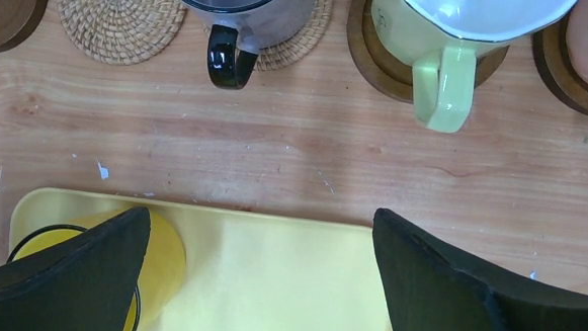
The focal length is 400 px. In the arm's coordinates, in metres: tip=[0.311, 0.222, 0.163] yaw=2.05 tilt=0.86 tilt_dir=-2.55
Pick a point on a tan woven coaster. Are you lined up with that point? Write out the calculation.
Tan woven coaster: pixel (120, 15)
Spot straight below the gripper: (293, 190)
Offset right in the image ≈ -0.132 m
Offset up in the image ≈ 0.133 m
Image right, in the arm's axes = (cos(yaw), sin(yaw)) = (cos(2.05), sin(2.05)) = (-0.461, 0.887)
Image up, in the arm's axes = (-sin(yaw), cos(yaw)) = (-0.887, -0.461)
Move = offset right × image right + offset up × image up = -0.132 × (-0.461, 0.887) + 0.133 × (-0.887, -0.461) = (-0.057, -0.178) m
New position = tip + move = (0.311, 0.222) + (-0.057, -0.178) = (0.254, 0.044) m
Length of the move = √((-0.057)² + (-0.178)²) = 0.187 m
Lined up (within 0.02 m)? 0.187 ≥ 0.02, so no
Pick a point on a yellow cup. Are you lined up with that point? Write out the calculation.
Yellow cup: pixel (161, 276)
Spot straight below the gripper: (293, 190)
Offset right in the image ≈ -0.083 m
Offset up in the image ≈ -0.056 m
Image right, in the arm's axes = (cos(yaw), sin(yaw)) = (cos(2.05), sin(2.05)) = (-0.461, 0.887)
Image up, in the arm's axes = (-sin(yaw), cos(yaw)) = (-0.887, -0.461)
Move = offset right × image right + offset up × image up = -0.083 × (-0.461, 0.887) + (-0.056) × (-0.887, -0.461) = (0.088, -0.048) m
New position = tip + move = (0.311, 0.222) + (0.088, -0.048) = (0.399, 0.174) m
Length of the move = √(0.088² + (-0.048)²) = 0.100 m
Lined up (within 0.02 m)? 0.100 ≥ 0.02, so no
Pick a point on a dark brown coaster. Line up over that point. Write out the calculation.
Dark brown coaster: pixel (384, 71)
Spot straight below the gripper: (293, 190)
Offset right in the image ≈ 0.064 m
Offset up in the image ≈ 0.085 m
Image right, in the arm's axes = (cos(yaw), sin(yaw)) = (cos(2.05), sin(2.05)) = (-0.461, 0.887)
Image up, in the arm's axes = (-sin(yaw), cos(yaw)) = (-0.887, -0.461)
Move = offset right × image right + offset up × image up = 0.064 × (-0.461, 0.887) + 0.085 × (-0.887, -0.461) = (-0.105, 0.018) m
New position = tip + move = (0.311, 0.222) + (-0.105, 0.018) = (0.206, 0.240) m
Length of the move = √((-0.105)² + 0.018²) = 0.107 m
Lined up before the move (within 0.02 m)? 0.107 ≥ 0.02, so no
